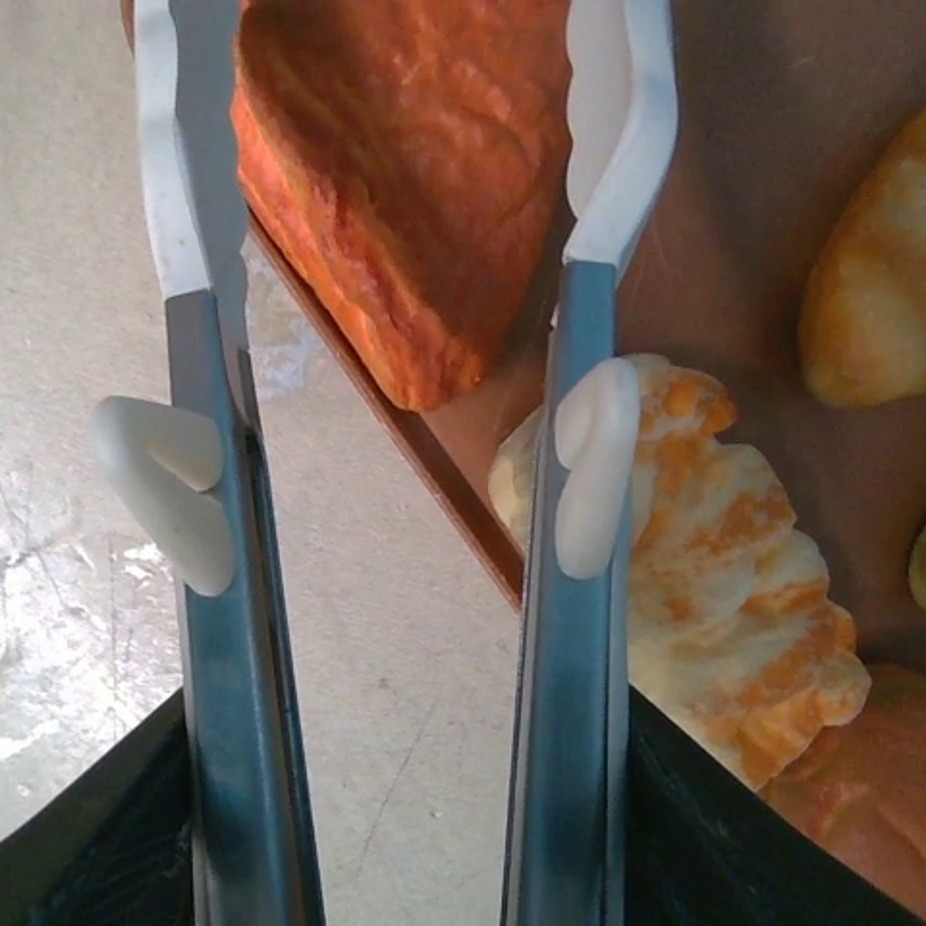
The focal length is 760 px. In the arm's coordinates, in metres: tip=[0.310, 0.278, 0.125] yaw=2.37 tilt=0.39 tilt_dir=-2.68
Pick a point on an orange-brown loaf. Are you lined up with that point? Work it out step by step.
Orange-brown loaf: pixel (402, 124)
Where the gripper would land: (348, 530)
Error right in the picture ~ 0.010 m
Error up in the picture ~ 0.093 m
Picture right, in the arm's axes = (cos(yaw), sin(yaw)) = (cos(2.37), sin(2.37)) = (-0.717, 0.697)
Picture up, in the arm's axes = (-sin(yaw), cos(yaw)) = (-0.697, -0.717)
Move = error right * picture right + error up * picture up = 0.010 * (-0.717, 0.697) + 0.093 * (-0.697, -0.717) = (-0.072, -0.060) m
Target = tip + move = (0.310, 0.278) + (-0.072, -0.060) = (0.238, 0.218) m
Length of the move = sqrt((-0.072)**2 + (-0.060)**2) = 0.094 m
Lined up (within 0.02 m)? 0.094 >= 0.02, so no
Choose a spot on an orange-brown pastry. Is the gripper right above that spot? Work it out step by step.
Orange-brown pastry: pixel (899, 791)
Where the gripper would land: (348, 530)
Error right in the picture ~ 0.135 m
Error up in the picture ~ -0.063 m
Picture right, in the arm's axes = (cos(yaw), sin(yaw)) = (cos(2.37), sin(2.37)) = (-0.717, 0.697)
Picture up, in the arm's axes = (-sin(yaw), cos(yaw)) = (-0.697, -0.717)
Move = error right * picture right + error up * picture up = 0.135 * (-0.717, 0.697) + (-0.063) * (-0.697, -0.717) = (-0.053, 0.139) m
Target = tip + move = (0.310, 0.278) + (-0.053, 0.139) = (0.257, 0.417) m
Length of the move = sqrt((-0.053)**2 + 0.139**2) = 0.149 m
Lined up (within 0.02 m)? 0.149 >= 0.02, so no
